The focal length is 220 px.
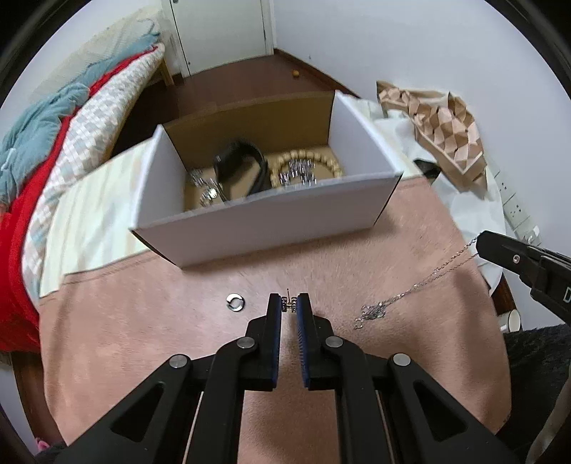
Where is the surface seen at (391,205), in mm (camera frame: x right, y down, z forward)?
(104, -37, 199)

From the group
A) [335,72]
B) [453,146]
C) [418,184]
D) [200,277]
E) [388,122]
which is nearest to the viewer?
[200,277]

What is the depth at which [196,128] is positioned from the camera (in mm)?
179

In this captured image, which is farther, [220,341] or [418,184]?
[418,184]

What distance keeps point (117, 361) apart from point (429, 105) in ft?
3.24

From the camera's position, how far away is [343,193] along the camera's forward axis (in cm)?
13.0

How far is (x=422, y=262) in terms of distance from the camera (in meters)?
0.17

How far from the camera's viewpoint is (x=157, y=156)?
157mm

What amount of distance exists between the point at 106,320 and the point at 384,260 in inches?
10.71

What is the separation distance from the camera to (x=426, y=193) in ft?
0.67

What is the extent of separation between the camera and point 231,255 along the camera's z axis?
0.17m

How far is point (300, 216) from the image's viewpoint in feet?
0.48

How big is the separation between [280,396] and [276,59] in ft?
7.45

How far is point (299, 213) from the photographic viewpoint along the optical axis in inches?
5.58

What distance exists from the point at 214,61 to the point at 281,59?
0.65m

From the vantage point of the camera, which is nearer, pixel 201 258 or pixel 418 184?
pixel 201 258

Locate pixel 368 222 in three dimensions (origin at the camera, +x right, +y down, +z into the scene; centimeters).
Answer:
(6.9, -1.7, 17.6)

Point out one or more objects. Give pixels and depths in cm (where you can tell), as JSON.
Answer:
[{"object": "white box", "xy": [264, 218], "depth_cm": 13.8}, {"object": "small earring", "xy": [288, 303]}, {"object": "silver chain necklace", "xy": [421, 286]}, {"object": "pink cloth", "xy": [321, 250], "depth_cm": 18.1}, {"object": "silver ring", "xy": [236, 302]}, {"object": "black band", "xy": [246, 168]}]
